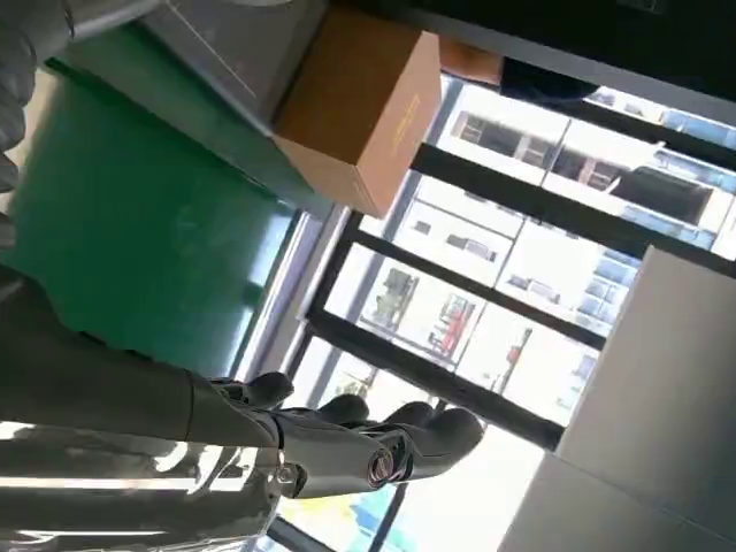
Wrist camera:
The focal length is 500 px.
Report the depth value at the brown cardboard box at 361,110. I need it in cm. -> It's 54.0 cm away.
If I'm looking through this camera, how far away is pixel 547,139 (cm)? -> That's 281.2 cm.
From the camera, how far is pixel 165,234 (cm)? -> Maybe 54.0 cm.
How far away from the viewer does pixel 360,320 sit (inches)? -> 114.6 in from the camera.
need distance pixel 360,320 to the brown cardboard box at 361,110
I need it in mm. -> roughly 2412 mm
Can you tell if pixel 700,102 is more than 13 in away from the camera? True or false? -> True.
